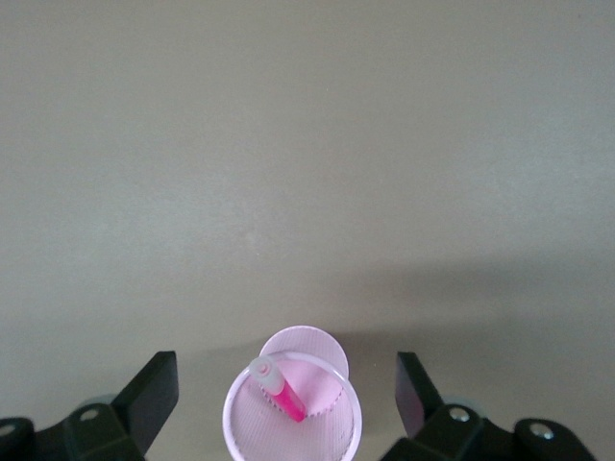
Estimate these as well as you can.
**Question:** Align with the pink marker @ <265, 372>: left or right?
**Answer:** Left

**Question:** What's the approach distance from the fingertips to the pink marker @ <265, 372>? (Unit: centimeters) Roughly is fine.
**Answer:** 6 centimeters

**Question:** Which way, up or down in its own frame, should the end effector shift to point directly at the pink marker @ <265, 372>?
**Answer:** Down

